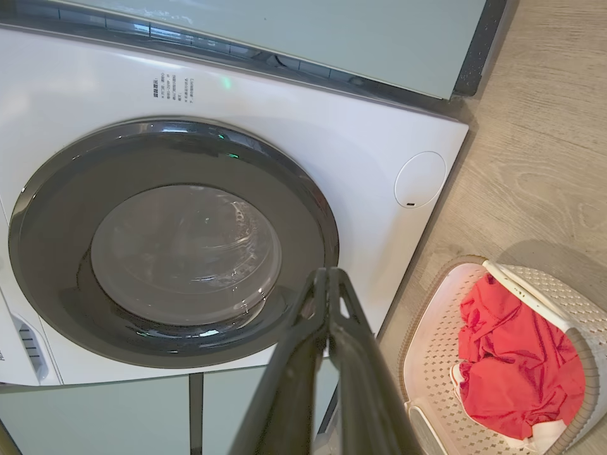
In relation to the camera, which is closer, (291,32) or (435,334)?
(291,32)

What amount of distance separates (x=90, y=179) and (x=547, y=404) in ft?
2.145

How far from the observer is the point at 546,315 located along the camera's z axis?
283 millimetres

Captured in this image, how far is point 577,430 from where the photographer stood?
27.6 cm

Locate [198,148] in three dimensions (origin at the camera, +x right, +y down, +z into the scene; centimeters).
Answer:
(-13.9, -10.4, 42.3)

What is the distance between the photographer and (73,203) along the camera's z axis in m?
0.442

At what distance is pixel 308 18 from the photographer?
0.415m

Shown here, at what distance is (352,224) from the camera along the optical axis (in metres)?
0.587

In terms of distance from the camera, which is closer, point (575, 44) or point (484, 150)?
point (575, 44)

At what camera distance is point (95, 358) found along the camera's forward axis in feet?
1.969

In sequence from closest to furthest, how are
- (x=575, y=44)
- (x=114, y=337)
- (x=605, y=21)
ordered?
(x=605, y=21), (x=575, y=44), (x=114, y=337)

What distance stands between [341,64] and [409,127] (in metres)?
0.156

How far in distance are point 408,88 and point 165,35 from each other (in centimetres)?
35.9

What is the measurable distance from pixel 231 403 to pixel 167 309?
13.80 inches

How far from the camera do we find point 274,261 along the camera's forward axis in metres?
0.587

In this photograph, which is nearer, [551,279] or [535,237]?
[551,279]

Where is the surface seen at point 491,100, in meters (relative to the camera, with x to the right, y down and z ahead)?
(0.340, -0.230, 0.539)

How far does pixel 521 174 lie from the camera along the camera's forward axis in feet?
1.569

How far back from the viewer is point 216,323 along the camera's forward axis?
0.636 meters

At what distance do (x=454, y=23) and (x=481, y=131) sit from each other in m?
0.195

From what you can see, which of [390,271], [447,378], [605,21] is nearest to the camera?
[605,21]

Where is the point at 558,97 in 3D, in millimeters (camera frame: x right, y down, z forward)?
(376, -192, 426)

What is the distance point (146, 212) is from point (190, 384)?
43.2 centimetres
